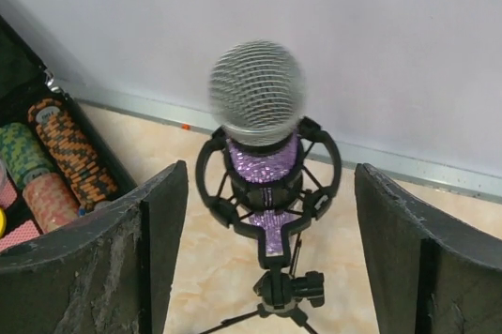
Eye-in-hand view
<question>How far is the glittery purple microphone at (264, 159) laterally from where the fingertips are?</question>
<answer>6 mm to the left.</answer>
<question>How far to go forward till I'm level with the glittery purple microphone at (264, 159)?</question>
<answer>50 mm.</answer>
